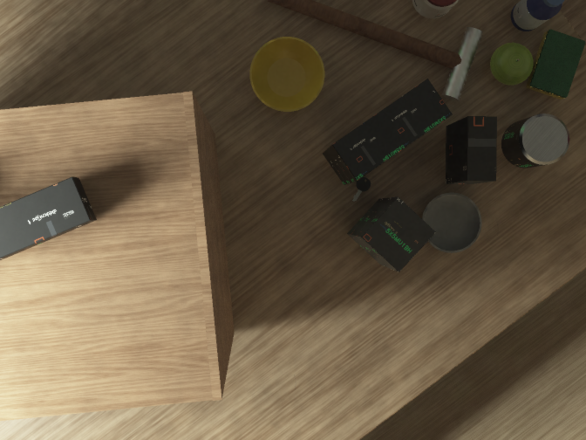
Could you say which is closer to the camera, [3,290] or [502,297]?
[3,290]

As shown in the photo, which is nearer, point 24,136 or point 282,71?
point 24,136

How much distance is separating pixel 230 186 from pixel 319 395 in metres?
0.35

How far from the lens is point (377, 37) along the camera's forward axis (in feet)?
4.95

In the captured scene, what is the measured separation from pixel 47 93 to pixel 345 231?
19.94 inches

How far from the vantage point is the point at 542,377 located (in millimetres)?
1720

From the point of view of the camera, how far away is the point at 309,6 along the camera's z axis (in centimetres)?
150.1

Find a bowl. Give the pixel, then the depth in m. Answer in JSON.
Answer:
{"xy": [287, 73], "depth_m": 1.522}

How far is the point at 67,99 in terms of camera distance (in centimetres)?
151.4

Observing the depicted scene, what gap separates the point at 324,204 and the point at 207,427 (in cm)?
38.9

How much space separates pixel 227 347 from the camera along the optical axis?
122.1 cm

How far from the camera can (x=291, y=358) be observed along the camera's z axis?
1530 millimetres

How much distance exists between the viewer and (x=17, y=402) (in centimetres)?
97.4

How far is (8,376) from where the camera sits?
0.97 meters

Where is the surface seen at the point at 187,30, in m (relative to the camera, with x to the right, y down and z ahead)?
(-0.163, -0.291, 1.520)

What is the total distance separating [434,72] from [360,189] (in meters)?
0.22

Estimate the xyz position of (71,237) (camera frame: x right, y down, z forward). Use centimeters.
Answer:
(-22.0, 1.8, 97.5)

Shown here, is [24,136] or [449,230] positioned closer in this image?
[24,136]
